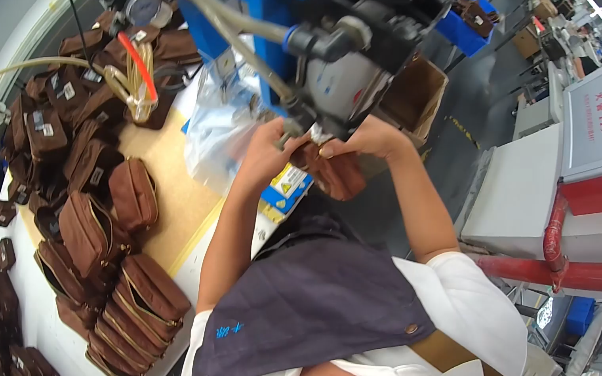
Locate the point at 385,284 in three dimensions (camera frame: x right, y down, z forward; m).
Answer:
(0.091, 0.105, 0.240)

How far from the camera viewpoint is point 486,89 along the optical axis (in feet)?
5.052

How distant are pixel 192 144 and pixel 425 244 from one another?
517 millimetres

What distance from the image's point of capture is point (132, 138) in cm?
57.5

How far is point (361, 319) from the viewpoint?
0.208 m

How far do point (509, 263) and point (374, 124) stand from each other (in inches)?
43.80

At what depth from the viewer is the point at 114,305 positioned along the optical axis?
16.36 inches

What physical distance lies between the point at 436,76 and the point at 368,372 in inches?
41.19

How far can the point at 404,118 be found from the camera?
1031mm

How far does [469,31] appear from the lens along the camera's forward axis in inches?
35.44

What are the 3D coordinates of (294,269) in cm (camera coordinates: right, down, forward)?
(-0.9, 11.1, 32.2)

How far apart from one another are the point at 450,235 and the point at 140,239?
68.4cm

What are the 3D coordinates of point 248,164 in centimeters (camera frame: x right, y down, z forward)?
(-6.9, -3.1, 31.9)

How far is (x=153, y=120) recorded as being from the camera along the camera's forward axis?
54.9cm

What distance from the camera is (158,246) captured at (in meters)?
0.554

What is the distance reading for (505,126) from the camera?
1.462 metres

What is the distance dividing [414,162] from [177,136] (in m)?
0.573

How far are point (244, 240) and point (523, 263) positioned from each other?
1182 millimetres
